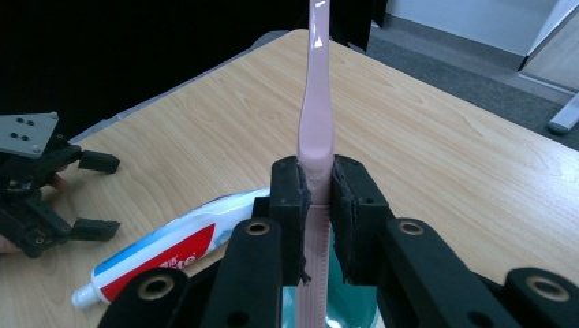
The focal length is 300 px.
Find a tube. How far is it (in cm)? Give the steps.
Pixel: (190, 237)
Edge pixels: (160, 228), (181, 267)
Apparent size = sqrt((181 - 160)^2 + (267 - 228)^2) = 44 px
Physical size: about 4.0 cm
Distance from the camera = focal length * physical size / apparent size = 300 * 4.0 / 44 = 27.3 cm
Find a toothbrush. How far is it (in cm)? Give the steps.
Pixel: (318, 160)
Edge pixels: (299, 163), (332, 164)
Apparent size = sqrt((332 - 299)^2 + (164 - 163)^2) = 33 px
Physical size: about 1.0 cm
Distance from the camera = focal length * physical size / apparent size = 300 * 1.0 / 33 = 9.1 cm
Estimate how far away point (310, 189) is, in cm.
9.4
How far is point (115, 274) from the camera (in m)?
0.251
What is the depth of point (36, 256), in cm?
25.6
